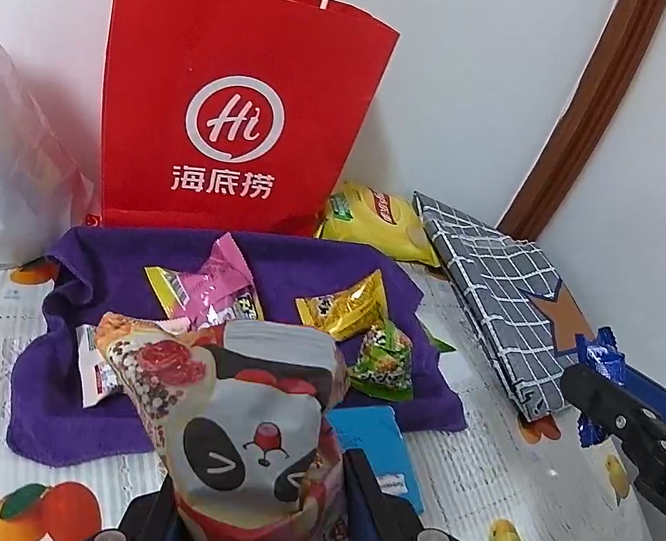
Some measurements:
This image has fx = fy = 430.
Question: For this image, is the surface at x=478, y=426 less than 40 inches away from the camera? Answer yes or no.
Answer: yes

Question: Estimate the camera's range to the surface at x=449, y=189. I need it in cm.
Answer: Roughly 68.7 centimeters.

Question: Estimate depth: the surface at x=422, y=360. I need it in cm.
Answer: About 38.8 centimeters from the camera.

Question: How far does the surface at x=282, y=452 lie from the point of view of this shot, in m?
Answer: Roughly 0.085 meters.

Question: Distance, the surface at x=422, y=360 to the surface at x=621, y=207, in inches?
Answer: roughly 19.3 inches

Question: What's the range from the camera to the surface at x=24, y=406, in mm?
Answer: About 220 millimeters from the camera.

